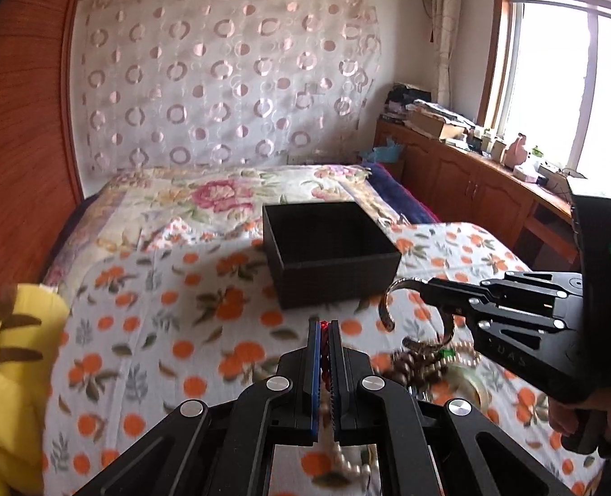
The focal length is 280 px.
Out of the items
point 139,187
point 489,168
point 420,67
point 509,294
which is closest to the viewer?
point 509,294

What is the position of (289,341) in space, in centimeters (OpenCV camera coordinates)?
(-1.5, 8.6, 24.5)

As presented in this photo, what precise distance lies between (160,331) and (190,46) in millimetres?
1999

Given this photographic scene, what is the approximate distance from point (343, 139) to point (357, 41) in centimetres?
85.3

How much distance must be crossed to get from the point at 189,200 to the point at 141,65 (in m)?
1.31

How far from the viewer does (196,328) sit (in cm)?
24.6

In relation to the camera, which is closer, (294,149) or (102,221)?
(102,221)

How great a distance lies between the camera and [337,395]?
0.07 m

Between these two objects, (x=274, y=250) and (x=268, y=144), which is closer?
(x=274, y=250)

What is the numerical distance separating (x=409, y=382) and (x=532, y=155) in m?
1.74

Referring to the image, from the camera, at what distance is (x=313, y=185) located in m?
1.24

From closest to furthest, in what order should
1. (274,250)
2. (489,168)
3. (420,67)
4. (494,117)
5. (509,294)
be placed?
1. (509,294)
2. (274,250)
3. (489,168)
4. (494,117)
5. (420,67)

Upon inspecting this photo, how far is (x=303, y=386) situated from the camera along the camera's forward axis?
0.250 ft

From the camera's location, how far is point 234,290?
29.4cm

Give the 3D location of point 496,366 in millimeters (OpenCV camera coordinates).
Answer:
(198, 123, 219)

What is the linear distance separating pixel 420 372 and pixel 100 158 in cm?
232.0

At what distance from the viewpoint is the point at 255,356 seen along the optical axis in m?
0.23

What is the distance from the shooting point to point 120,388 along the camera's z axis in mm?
178

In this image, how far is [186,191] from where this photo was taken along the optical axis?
3.670 ft

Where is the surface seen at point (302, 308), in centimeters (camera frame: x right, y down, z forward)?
(-0.4, 6.2, 28.0)

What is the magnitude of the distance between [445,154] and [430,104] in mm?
442

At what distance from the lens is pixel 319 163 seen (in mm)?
2208

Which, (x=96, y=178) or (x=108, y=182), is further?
(x=96, y=178)
